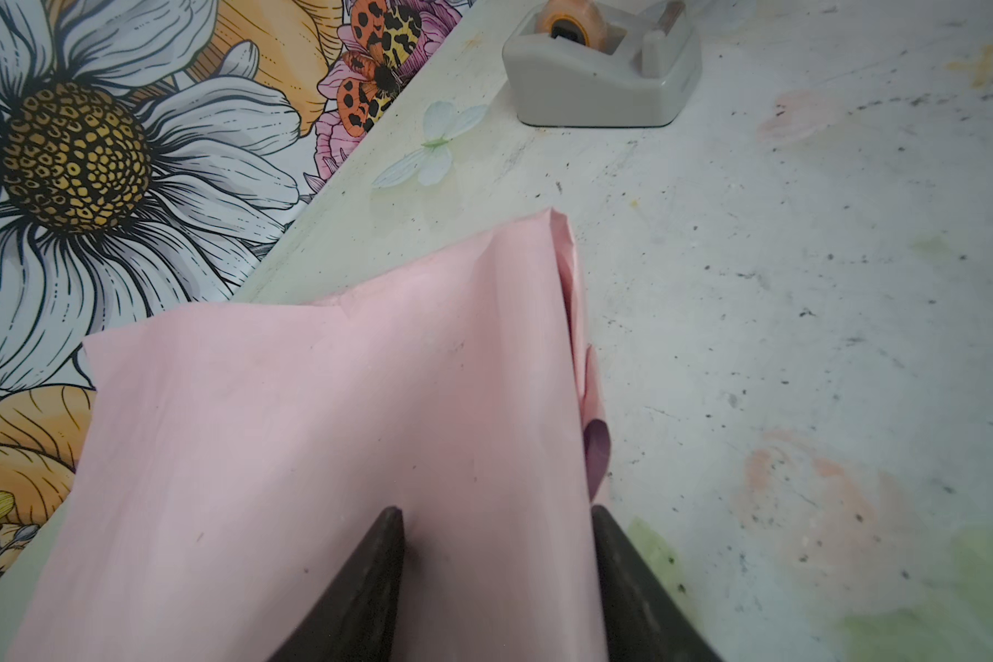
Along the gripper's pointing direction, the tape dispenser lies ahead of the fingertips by 0.197 meters.
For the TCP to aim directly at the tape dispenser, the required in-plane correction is 0.064 meters to the right and 0.114 meters up.
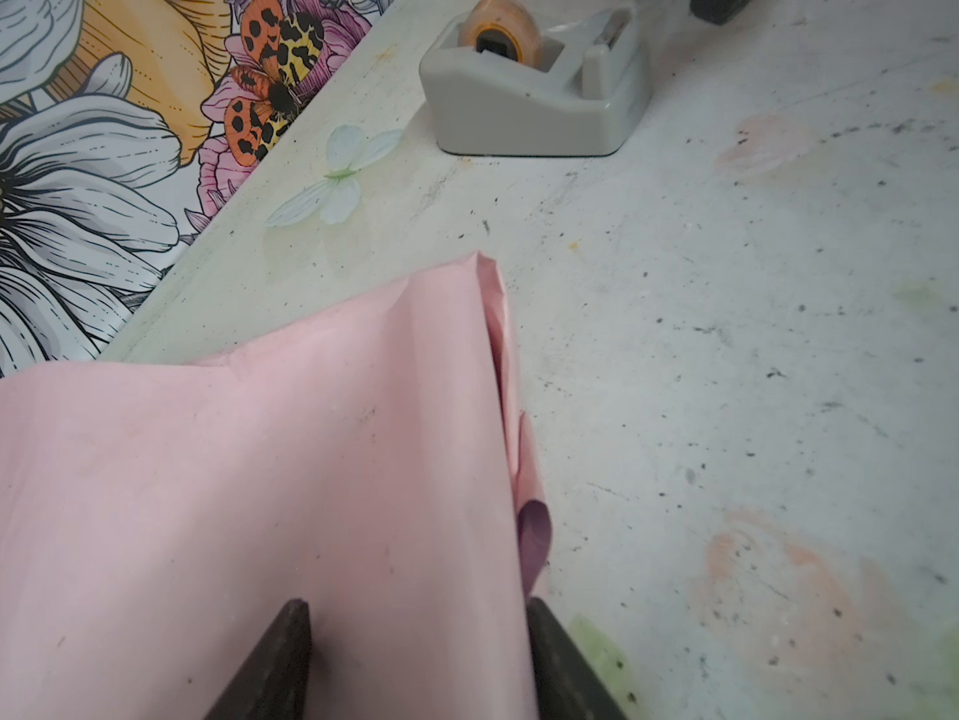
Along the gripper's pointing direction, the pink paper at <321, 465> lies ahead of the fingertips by 0.031 meters.
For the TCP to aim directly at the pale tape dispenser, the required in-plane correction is 0.063 meters to the right and 0.110 meters up.
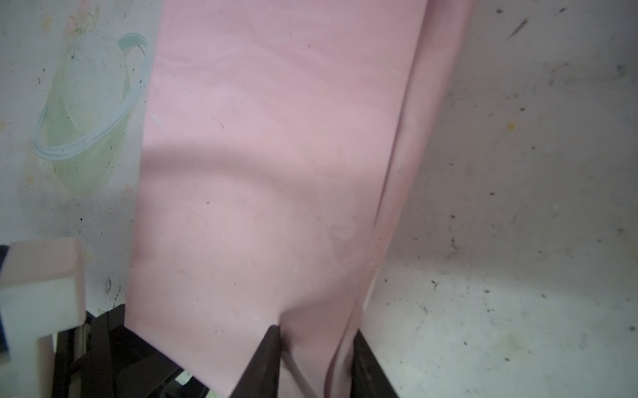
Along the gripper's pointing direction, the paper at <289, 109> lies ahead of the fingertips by 0.031 meters.
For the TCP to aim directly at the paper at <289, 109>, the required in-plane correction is 0.008 meters to the left and 0.081 meters up.
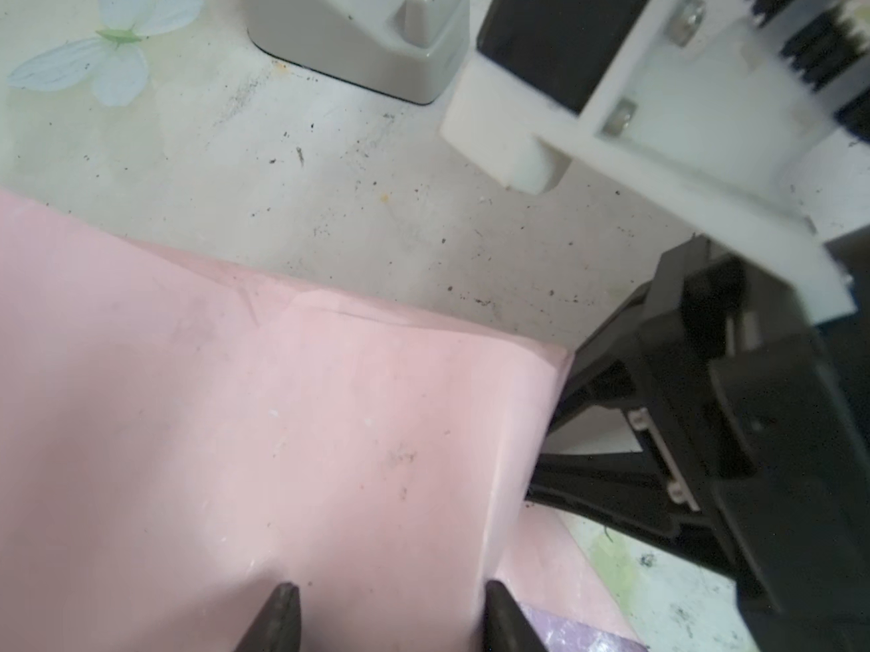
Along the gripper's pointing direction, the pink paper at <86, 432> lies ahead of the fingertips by 0.031 meters.
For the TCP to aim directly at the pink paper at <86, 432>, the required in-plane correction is 0.074 meters to the left and 0.022 meters up.
